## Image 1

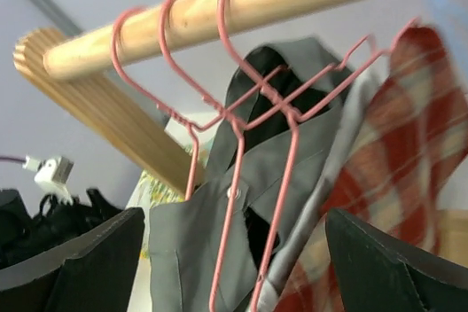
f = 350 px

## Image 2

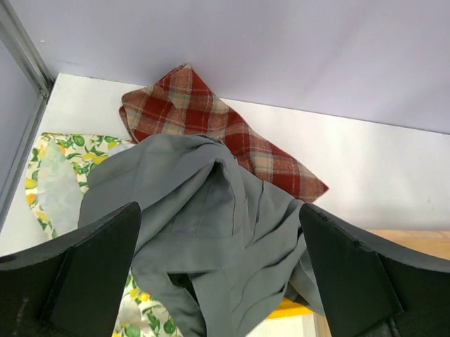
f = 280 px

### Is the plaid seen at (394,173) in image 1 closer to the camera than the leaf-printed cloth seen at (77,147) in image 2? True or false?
True.

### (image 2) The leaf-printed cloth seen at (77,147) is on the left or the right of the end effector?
left

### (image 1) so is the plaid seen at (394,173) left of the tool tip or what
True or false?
False.

